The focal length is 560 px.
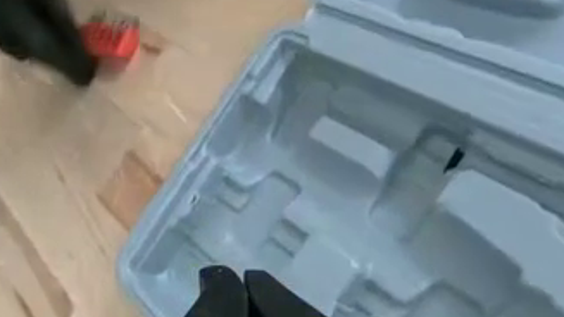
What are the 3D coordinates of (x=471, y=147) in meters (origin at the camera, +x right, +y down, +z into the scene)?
(0.055, -0.003, 0.176)

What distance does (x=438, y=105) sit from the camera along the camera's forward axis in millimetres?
176

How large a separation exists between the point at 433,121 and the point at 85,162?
0.596 ft

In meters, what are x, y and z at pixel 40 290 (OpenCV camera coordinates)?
(-0.123, 0.067, 0.267)

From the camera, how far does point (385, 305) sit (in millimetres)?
172

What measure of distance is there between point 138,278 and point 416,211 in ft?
0.347

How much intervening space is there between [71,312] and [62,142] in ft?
0.333

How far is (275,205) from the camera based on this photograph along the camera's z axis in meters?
0.209

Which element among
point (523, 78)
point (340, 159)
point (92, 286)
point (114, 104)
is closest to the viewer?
point (523, 78)

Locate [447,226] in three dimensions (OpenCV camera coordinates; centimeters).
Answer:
(4.7, 2.0, 17.1)

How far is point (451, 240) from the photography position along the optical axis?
0.560ft

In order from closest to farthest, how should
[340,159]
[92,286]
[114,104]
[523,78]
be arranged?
[523,78] → [340,159] → [92,286] → [114,104]

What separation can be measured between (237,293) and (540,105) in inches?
4.32

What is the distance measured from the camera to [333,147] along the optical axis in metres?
0.199

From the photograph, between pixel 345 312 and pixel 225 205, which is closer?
pixel 345 312

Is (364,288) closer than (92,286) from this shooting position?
Yes

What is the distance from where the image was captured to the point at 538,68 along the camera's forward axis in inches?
6.53

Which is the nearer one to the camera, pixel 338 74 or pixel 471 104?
pixel 471 104

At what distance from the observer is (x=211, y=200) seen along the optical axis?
22.0 cm

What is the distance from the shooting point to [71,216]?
0.276 m

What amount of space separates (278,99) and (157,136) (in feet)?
0.246

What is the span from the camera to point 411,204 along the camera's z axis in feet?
0.608
